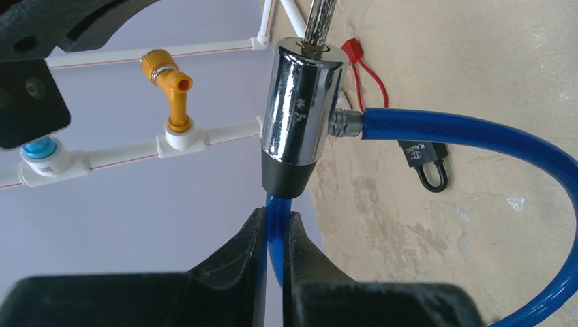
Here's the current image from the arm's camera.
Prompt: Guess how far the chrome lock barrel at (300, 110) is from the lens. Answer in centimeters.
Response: I'd say 9.4 cm.

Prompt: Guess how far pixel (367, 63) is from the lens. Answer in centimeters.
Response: I'd say 46.2 cm.

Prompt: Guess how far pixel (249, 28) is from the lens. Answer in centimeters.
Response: I'd say 83.4 cm.

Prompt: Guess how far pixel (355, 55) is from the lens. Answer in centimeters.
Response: I'd say 46.1 cm.

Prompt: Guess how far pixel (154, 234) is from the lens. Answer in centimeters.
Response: I'd say 68.3 cm.

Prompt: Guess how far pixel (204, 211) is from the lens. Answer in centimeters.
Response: I'd say 72.9 cm.

